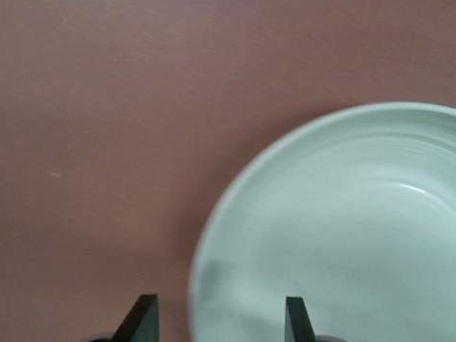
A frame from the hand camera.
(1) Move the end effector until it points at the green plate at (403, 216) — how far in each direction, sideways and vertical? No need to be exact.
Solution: 4 in right / 1 in up
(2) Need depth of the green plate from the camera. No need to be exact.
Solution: 8 in
